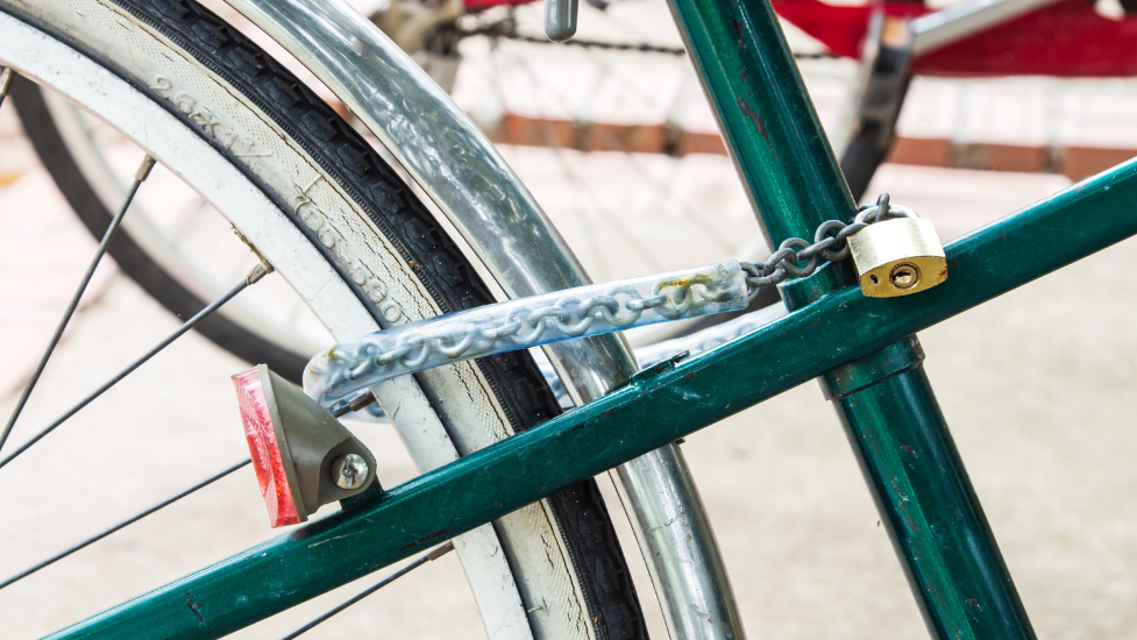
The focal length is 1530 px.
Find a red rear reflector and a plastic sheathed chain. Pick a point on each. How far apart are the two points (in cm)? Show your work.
Red rear reflector: pixel (264, 448), depth ≈ 58.2 cm
Plastic sheathed chain: pixel (565, 315), depth ≈ 57.1 cm
Difference across the image ≈ 12.5 cm
Depth difference = 58.2 - 57.1 = 1.1 cm
Total distance = √(difference across the image² + depth difference²) = √(12.5² + 1.1²) = 12.5 cm
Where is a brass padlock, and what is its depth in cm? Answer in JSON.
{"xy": [896, 253], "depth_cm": 56.0}
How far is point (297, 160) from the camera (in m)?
0.621
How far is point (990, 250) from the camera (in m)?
0.577
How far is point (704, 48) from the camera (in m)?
0.586
